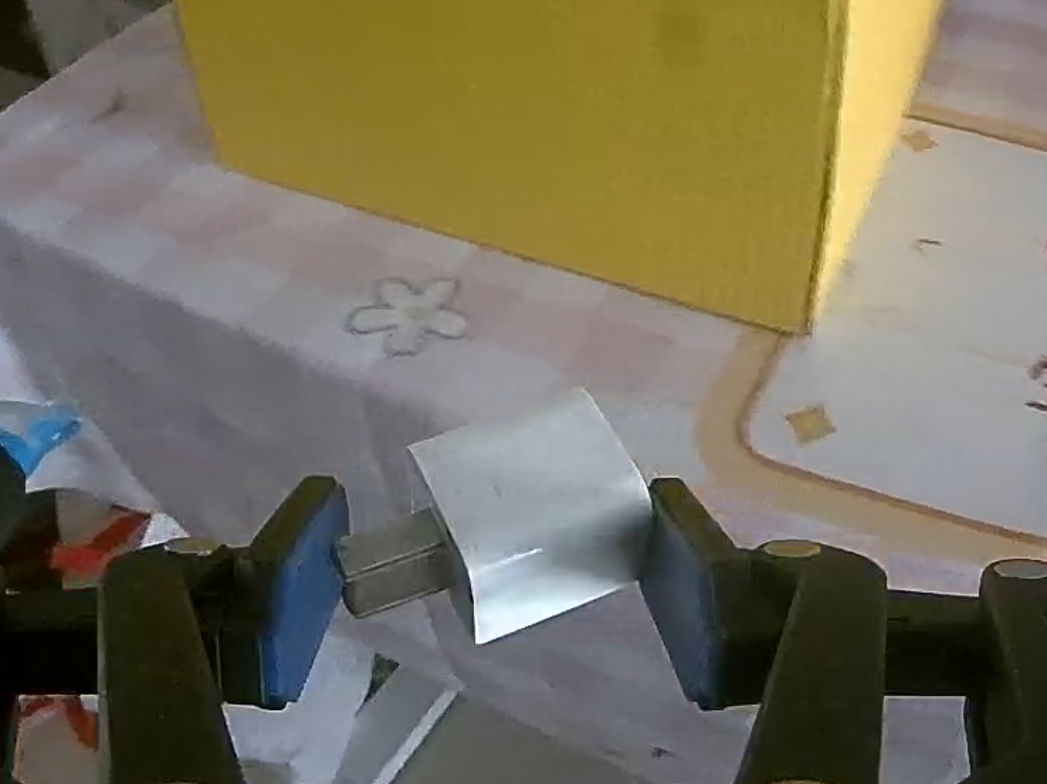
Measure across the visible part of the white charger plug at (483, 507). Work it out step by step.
Physical size ≈ 2.7 cm
Edges: (455, 430), (526, 625)
Apparent size = √((526 − 455)² + (625 − 430)²) = 208 px
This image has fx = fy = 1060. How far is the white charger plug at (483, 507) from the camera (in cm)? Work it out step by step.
Depth = focal length × physical size ÷ apparent size = 1060 × 2.7 ÷ 208 = 13.8 cm
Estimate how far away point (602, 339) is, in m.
0.319
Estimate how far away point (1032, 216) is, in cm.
34.4
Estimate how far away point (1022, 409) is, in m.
0.278
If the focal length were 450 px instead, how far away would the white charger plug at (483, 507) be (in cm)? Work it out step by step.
Depth = focal length × physical size ÷ apparent size = 450 × 2.7 ÷ 208 = 5.8 cm
